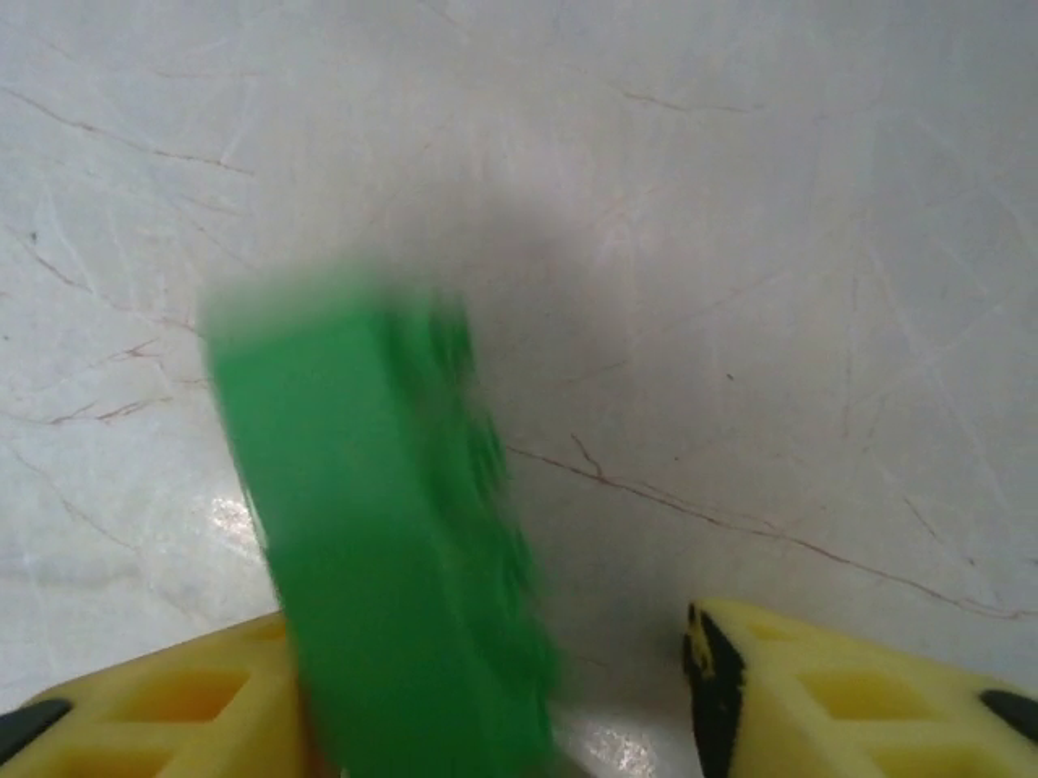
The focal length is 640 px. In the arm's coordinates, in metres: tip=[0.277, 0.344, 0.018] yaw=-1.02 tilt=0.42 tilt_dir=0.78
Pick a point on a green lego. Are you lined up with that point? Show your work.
Green lego: at (368, 461)
Where the gripper would land: (521, 631)
Offset right in the picture ≈ -0.011 m
Offset up in the picture ≈ 0.029 m
Picture right, in the arm's axes = (cos(yaw), sin(yaw)) = (cos(-1.02), sin(-1.02)) = (0.523, -0.852)
Picture up, in the arm's axes = (-sin(yaw), cos(yaw)) = (0.852, 0.523)
Move = offset right × picture right + offset up × picture up = -0.011 × (0.523, -0.852) + 0.029 × (0.852, 0.523) = (0.019, 0.025) m
Goal = tip + move = (0.277, 0.344) + (0.019, 0.025) = (0.296, 0.369) m
Length of the move = √(0.019² + 0.025²) = 0.031 m
Lined up (within 0.02 m)? 0.031 ≥ 0.02, so no
